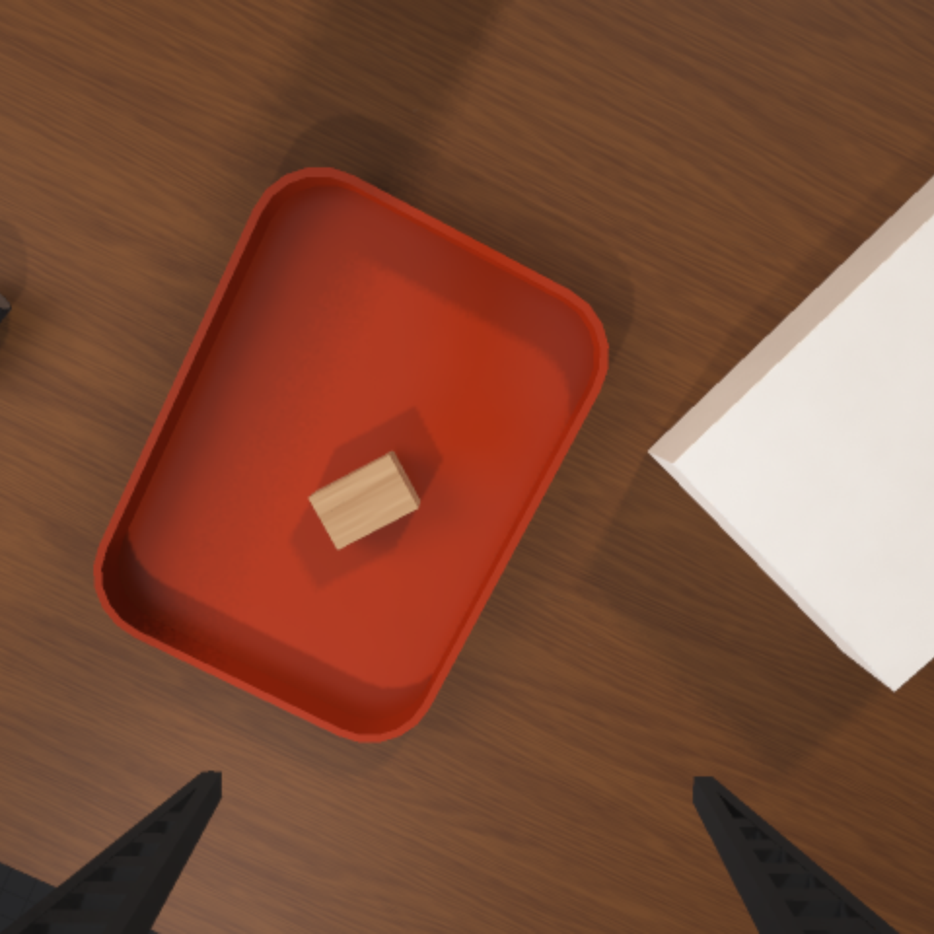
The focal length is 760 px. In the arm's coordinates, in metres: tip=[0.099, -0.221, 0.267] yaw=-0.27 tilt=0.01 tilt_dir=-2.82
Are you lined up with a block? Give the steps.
Block: pixel (364, 501)
Where the gripper would land: (466, 507)
Error right in the image: about -0.049 m
Error up in the image: about 0.006 m
Image right, in the arm's axes = (cos(yaw), sin(yaw)) = (cos(-0.27), sin(-0.27)) = (0.964, -0.267)
Image up, in the arm's axes = (-sin(yaw), cos(yaw)) = (0.267, 0.964)
Move = error right * image right + error up * image up = -0.049 * (0.964, -0.267) + 0.006 * (0.267, 0.964) = (-0.046, 0.019) m
New position = tip + move = (0.099, -0.221) + (-0.046, 0.019) = (0.053, -0.202) m
Distance to move = sqrt((-0.046)^2 + 0.019^2) = 0.050 m
Lined up (within 0.02 m)? 0.050 >= 0.02, so no
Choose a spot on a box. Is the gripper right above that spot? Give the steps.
Box: pixel (915, 411)
Where the gripper would land: (466, 507)
Error right in the image: about 0.199 m
Error up in the image: about 0.055 m
Image right, in the arm's axes = (cos(yaw), sin(yaw)) = (cos(-0.27), sin(-0.27)) = (0.964, -0.267)
Image up, in the arm's axes = (-sin(yaw), cos(yaw)) = (0.267, 0.964)
Move = error right * image right + error up * image up = 0.199 * (0.964, -0.267) + 0.055 * (0.267, 0.964) = (0.207, 0.000) m
New position = tip + move = (0.099, -0.221) + (0.207, 0.000) = (0.306, -0.221) m
Distance to move = sqrt(0.207^2 + 0.000^2) = 0.207 m
Lined up (within 0.02 m)? 0.207 >= 0.02, so no
